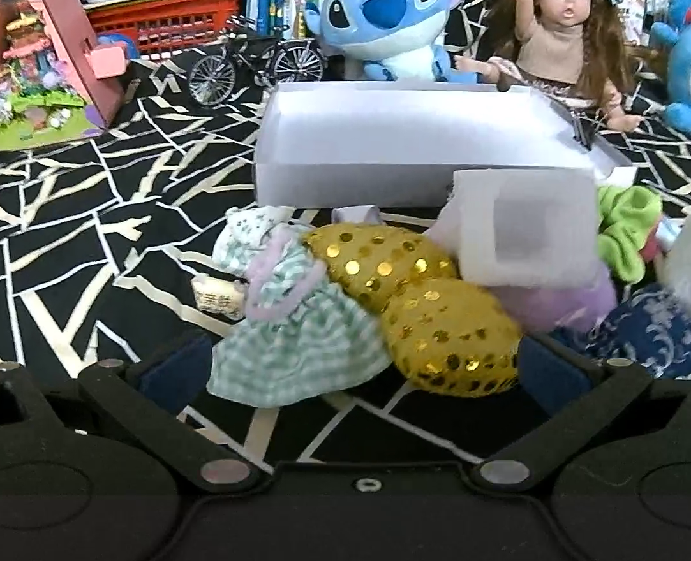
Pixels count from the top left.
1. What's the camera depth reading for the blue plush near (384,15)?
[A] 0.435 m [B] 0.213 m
A
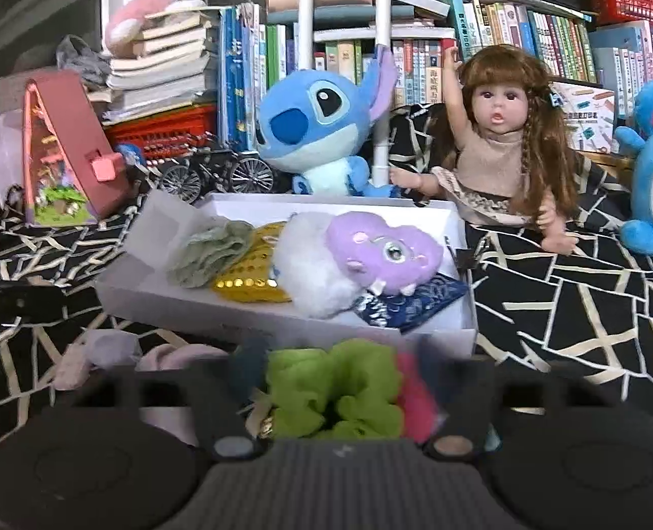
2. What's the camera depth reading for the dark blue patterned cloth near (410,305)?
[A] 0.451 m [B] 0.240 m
B
